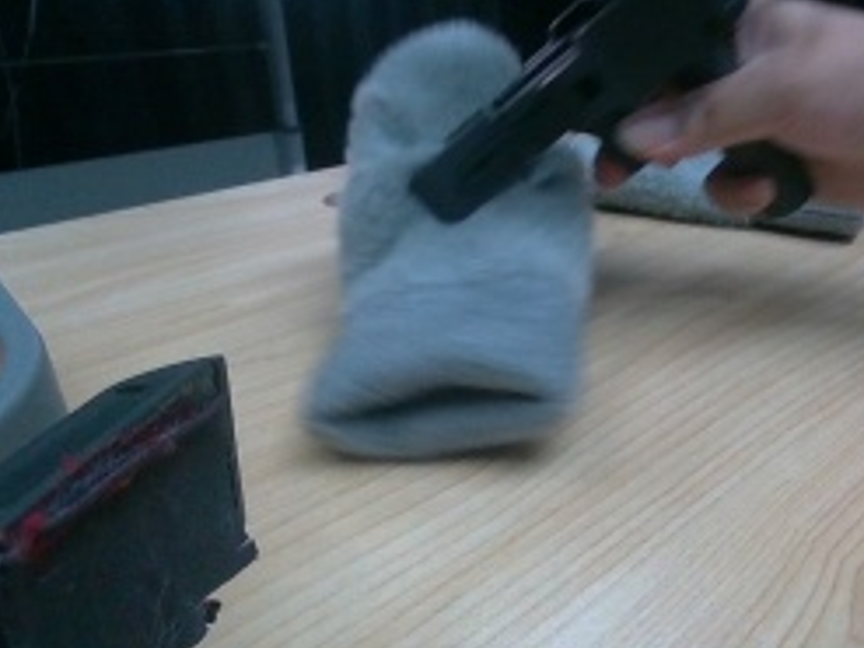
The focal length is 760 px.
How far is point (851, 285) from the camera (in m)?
0.356
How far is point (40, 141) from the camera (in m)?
1.079
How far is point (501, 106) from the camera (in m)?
0.267
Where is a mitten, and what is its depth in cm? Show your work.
Location: (449, 260)
Endpoints: (335, 226), (591, 266)
Span in pixels = √((591 − 335)² + (266 − 226)²) = 259 px
True span ≈ 9.7 cm
Distance from the camera = focal length × true span ÷ span in pixels = 760 × 9.7 ÷ 259 = 28.5 cm
